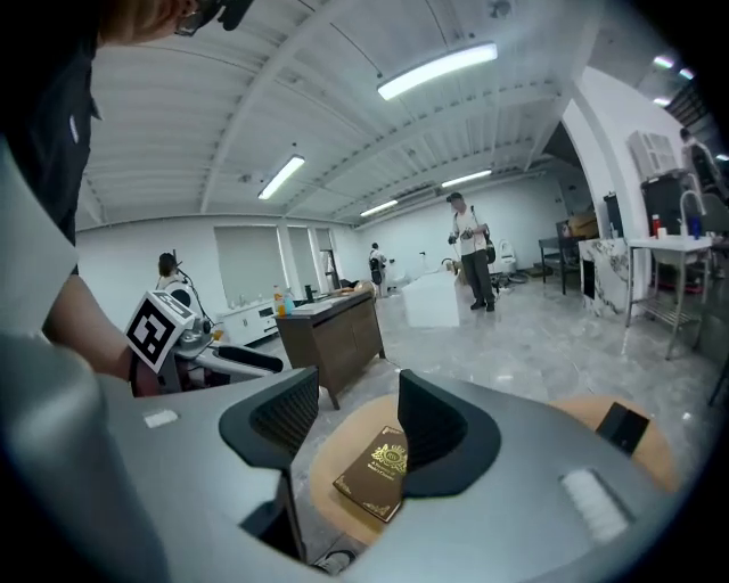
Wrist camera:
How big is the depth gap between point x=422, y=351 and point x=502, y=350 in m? 0.43 meters.
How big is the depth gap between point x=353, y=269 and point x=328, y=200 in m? 1.66 meters.
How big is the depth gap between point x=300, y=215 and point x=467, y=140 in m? 2.00 meters.
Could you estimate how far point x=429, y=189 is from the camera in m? 4.07 meters.
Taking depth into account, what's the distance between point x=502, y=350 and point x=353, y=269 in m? 4.95 meters.
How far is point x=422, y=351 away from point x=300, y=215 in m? 4.29 meters.
